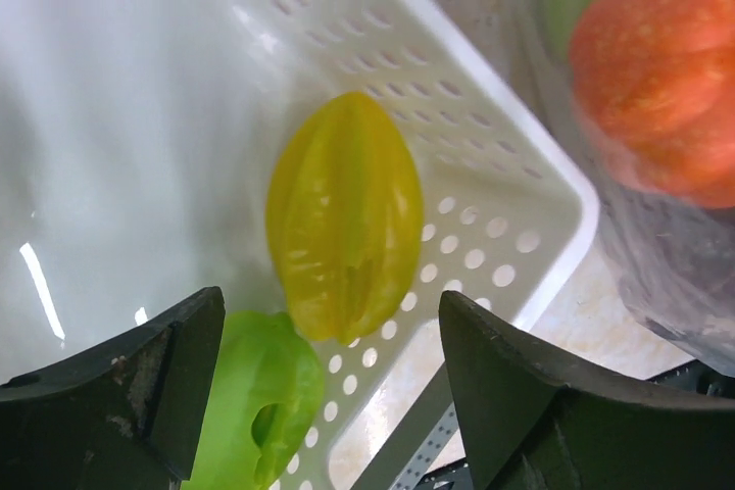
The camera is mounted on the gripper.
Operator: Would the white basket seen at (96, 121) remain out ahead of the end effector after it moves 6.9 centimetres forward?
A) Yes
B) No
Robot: B
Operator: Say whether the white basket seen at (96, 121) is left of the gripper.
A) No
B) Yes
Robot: B
